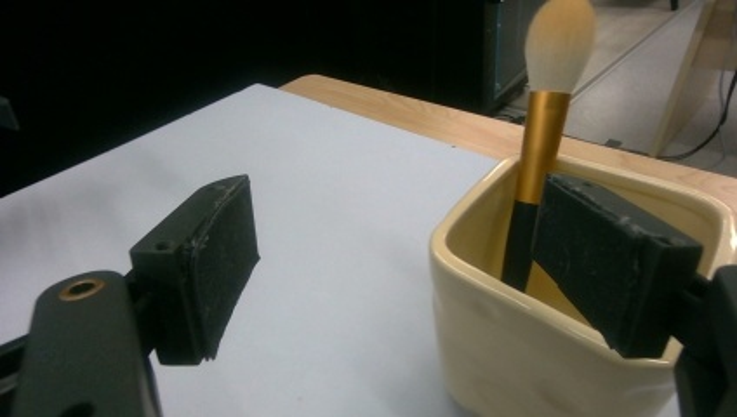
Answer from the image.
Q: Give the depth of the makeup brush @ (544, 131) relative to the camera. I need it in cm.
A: Approx. 15.6 centimeters
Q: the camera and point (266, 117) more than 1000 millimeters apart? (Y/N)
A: N
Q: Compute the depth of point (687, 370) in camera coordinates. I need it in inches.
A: Approx. 2.6 inches
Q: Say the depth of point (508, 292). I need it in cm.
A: Approx. 11.8 centimeters
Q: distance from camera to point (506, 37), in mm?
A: Approx. 1580 millimeters
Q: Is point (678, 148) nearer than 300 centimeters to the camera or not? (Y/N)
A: Y
